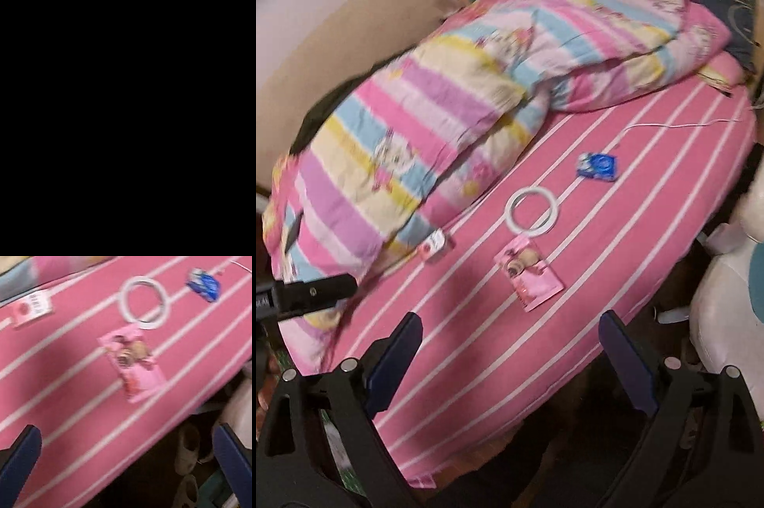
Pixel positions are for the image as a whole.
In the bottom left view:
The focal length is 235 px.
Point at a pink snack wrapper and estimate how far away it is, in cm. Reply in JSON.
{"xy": [134, 361], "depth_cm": 39.5}
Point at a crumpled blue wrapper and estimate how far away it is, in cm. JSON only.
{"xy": [205, 285], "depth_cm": 46.3}
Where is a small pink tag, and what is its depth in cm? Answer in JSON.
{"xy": [31, 308], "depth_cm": 32.0}
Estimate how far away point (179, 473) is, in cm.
102.2
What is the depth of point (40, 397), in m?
0.354
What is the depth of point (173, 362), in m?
0.447
